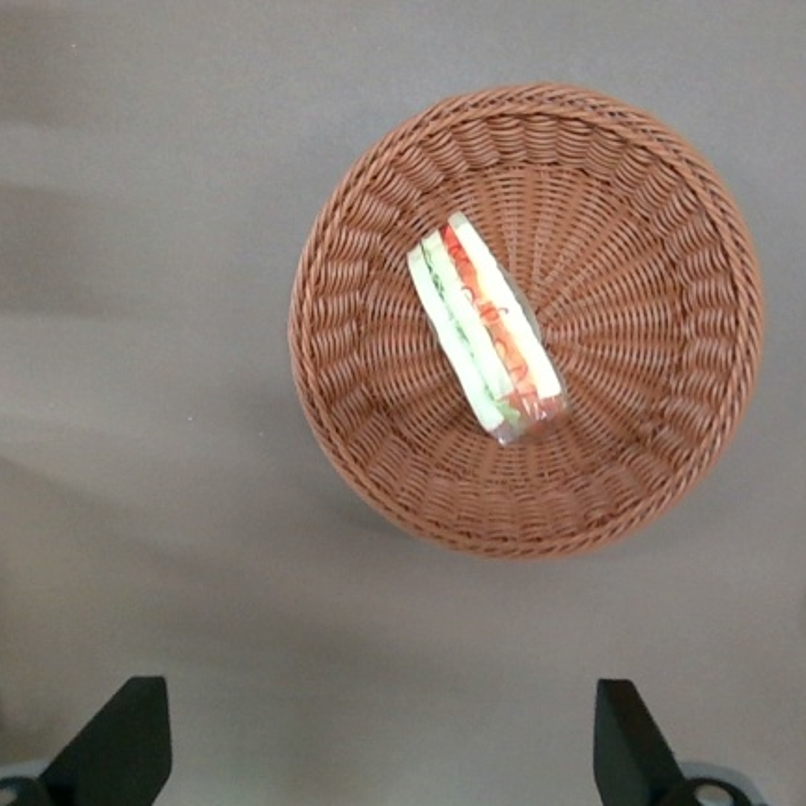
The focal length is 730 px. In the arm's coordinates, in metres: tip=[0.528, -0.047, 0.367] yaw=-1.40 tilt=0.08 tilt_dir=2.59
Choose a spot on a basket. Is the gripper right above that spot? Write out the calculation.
Basket: at (642, 224)
Where the gripper would land: (449, 417)
Error right in the image ≈ 0.126 m
Error up in the image ≈ 0.127 m
Image right, in the arm's axes = (cos(yaw), sin(yaw)) = (cos(-1.40), sin(-1.40)) = (0.170, -0.985)
Image up, in the arm's axes = (-sin(yaw), cos(yaw)) = (0.985, 0.170)
Move = error right * image right + error up * image up = 0.126 * (0.170, -0.985) + 0.127 * (0.985, 0.170) = (0.147, -0.103) m
New position = tip + move = (0.528, -0.047) + (0.147, -0.103) = (0.675, -0.150) m
Length of the move = sqrt(0.147^2 + (-0.103)^2) = 0.179 m
Lined up (within 0.02 m)? 0.179 >= 0.02, so no
